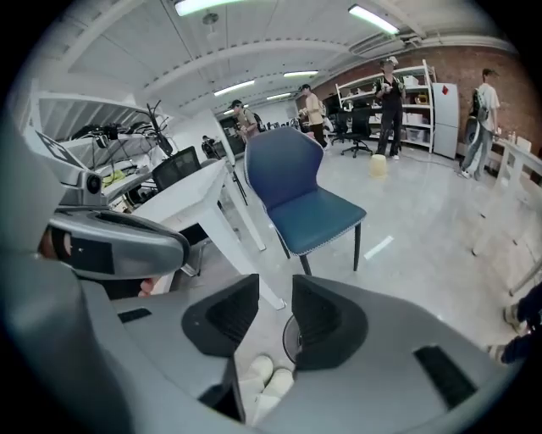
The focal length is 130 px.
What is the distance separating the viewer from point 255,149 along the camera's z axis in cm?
61.2

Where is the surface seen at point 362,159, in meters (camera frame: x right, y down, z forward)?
(1.666, -1.009, 2.039)

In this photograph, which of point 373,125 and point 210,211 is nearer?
point 210,211

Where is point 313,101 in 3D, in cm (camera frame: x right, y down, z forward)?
(87.1, -250.6, 225.8)

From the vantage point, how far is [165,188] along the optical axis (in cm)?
93.0

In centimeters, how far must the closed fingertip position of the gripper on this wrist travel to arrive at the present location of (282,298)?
74.5

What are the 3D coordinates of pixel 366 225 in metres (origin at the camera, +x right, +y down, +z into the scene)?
(0.755, 0.100, 0.924)

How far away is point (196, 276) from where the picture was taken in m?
1.006

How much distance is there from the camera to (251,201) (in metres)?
1.886

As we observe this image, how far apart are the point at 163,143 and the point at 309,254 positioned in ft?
6.397

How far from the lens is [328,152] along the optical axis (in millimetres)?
2967

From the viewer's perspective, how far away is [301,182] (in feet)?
2.388

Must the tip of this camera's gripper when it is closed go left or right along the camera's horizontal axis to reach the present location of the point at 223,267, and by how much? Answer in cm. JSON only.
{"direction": "left", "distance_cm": 44.9}

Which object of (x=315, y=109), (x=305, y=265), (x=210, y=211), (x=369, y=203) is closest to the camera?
(x=210, y=211)

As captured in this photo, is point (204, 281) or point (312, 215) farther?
point (204, 281)

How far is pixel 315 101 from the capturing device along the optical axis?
88.62 inches

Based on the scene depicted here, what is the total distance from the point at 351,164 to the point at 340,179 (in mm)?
674

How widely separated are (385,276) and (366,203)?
788 mm

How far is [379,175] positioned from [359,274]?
1.476 m

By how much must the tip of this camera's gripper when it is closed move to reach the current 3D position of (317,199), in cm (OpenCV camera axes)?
(23.4, -12.5, 55.8)

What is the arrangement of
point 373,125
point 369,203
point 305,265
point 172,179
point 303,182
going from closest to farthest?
point 305,265
point 303,182
point 172,179
point 369,203
point 373,125

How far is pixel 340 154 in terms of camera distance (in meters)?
2.574

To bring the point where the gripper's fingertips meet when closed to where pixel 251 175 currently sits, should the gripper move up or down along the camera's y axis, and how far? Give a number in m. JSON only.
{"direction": "up", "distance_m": 0.233}

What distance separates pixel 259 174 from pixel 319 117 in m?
2.906

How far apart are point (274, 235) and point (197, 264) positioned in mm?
819

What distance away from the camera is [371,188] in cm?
128.9

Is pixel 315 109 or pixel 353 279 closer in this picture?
pixel 353 279
